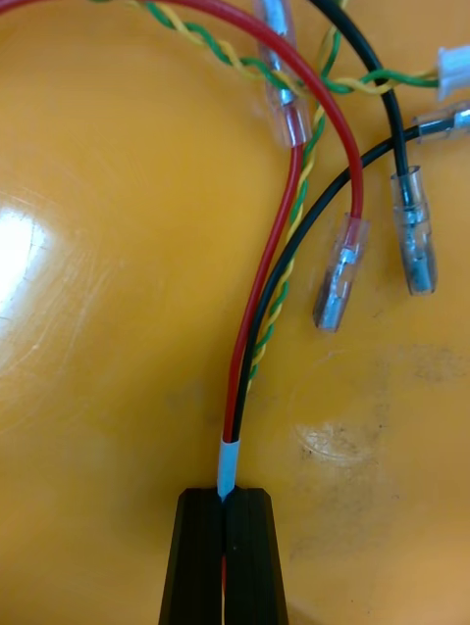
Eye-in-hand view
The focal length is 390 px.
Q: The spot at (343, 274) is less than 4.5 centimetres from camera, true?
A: no
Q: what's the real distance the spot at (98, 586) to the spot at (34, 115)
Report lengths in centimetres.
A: 12 centimetres
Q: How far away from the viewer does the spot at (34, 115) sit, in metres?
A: 0.07 metres
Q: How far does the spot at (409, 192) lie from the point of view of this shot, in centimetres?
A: 7 centimetres
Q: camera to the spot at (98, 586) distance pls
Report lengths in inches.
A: 4 inches
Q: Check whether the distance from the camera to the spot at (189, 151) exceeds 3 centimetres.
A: yes
